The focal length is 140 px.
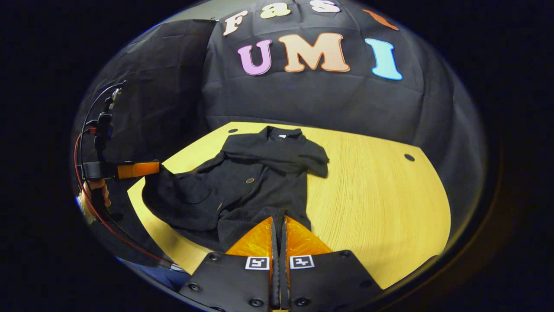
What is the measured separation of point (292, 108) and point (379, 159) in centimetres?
57.2

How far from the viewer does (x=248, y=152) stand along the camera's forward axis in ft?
1.294

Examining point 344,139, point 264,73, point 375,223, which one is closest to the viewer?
point 375,223

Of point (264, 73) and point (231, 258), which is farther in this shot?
point (264, 73)

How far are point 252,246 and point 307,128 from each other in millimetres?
648

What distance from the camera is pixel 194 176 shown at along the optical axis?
13.20 inches

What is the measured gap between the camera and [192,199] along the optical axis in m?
0.266

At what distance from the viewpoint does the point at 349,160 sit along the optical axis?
384 mm

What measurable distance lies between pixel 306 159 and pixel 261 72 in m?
0.733

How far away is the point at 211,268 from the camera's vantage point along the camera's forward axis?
0.181ft

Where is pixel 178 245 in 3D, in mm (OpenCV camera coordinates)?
(-182, 163, 185)

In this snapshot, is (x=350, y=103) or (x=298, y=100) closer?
(x=350, y=103)

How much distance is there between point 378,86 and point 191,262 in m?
0.928

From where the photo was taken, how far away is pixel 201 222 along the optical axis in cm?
22.1

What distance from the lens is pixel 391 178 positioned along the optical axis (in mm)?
290

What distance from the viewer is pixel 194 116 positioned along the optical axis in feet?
3.075

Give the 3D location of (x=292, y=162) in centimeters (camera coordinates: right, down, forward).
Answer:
(4.7, -2.1, 35.9)

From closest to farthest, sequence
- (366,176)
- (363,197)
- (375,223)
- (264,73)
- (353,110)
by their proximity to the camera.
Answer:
(375,223) < (363,197) < (366,176) < (353,110) < (264,73)

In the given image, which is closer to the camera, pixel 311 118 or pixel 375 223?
pixel 375 223

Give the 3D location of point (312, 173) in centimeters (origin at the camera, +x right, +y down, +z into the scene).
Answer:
(9.6, 1.1, 34.6)

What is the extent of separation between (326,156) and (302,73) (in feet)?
1.856

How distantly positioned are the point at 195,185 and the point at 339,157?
1.346ft

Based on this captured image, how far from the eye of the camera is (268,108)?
816mm
